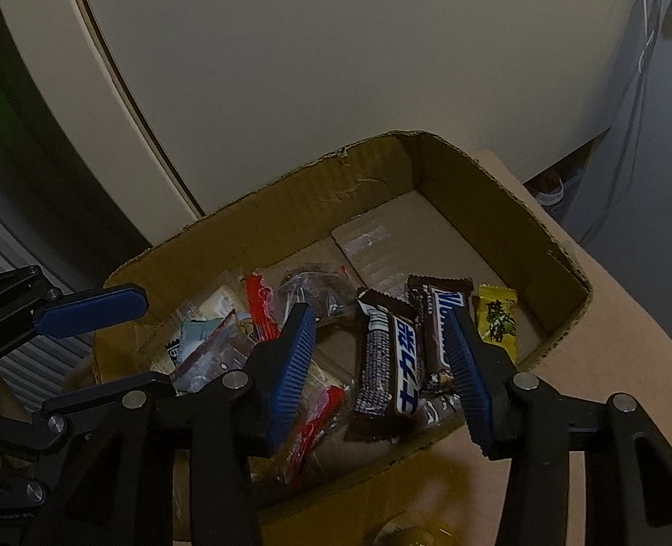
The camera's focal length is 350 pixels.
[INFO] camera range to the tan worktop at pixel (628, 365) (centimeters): 16
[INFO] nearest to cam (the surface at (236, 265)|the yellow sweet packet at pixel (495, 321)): yellow sweet packet at pixel (495, 321)
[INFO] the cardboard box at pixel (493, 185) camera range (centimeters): 18
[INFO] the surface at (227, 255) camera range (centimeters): 23
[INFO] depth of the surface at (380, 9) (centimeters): 17
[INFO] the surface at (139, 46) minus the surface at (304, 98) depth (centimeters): -7
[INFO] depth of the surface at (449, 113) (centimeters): 26
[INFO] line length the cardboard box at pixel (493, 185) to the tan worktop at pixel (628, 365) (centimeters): 15
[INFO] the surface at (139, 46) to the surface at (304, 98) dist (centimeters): 11
